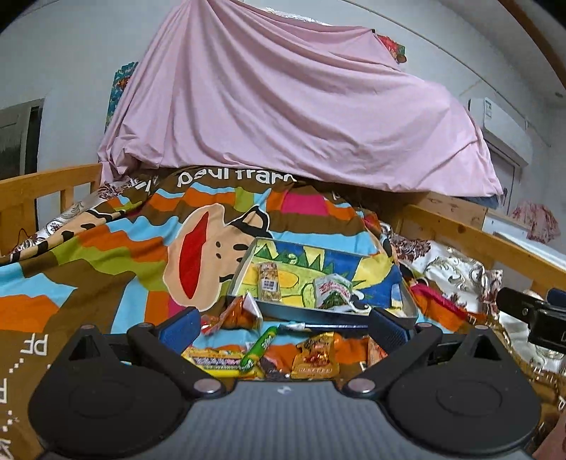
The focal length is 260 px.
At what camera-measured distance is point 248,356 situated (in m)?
0.306

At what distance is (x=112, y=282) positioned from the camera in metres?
0.321

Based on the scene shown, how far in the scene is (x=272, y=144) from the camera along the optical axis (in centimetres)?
83.8

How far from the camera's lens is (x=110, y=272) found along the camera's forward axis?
13.36 inches

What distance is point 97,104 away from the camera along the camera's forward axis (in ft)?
2.854

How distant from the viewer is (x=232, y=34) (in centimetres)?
78.7

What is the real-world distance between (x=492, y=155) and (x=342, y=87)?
1437mm

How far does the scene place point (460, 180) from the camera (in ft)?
2.565

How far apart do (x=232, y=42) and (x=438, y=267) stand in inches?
41.56

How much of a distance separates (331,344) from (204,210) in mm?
448

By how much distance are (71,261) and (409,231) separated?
3.238ft

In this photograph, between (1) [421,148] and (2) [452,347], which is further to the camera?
(1) [421,148]

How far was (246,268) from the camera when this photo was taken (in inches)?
22.30

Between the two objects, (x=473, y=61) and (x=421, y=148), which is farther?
(x=473, y=61)

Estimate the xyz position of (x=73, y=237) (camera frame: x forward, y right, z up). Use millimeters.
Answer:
(352, -374, 14)

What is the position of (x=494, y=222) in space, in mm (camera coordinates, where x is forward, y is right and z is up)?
(598, 626, 68)

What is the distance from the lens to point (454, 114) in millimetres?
789

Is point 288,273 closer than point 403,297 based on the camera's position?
No

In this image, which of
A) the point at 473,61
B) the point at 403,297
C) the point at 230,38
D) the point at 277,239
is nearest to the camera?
the point at 403,297

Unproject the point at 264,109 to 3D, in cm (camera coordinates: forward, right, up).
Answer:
(83.9, -7.4, 48.3)

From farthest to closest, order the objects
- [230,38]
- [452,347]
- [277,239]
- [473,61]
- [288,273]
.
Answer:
[473,61], [230,38], [277,239], [288,273], [452,347]

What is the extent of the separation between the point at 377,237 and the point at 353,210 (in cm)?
12.6

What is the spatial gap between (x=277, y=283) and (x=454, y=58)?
1827 mm
